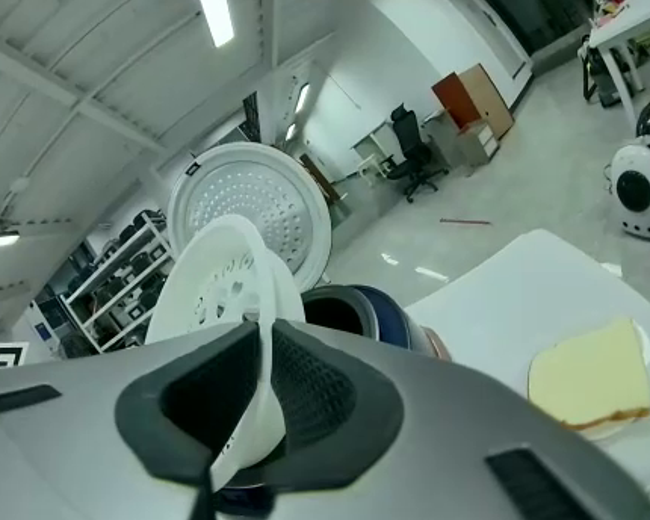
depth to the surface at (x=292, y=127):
14 feet.
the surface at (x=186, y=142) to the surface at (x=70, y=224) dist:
7 feet.
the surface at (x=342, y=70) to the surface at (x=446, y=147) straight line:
7 feet.
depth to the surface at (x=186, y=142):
8 feet.
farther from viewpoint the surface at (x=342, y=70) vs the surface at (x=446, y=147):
The surface at (x=342, y=70).
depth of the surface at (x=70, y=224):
7 feet.
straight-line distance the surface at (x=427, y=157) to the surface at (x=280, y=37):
8 feet.
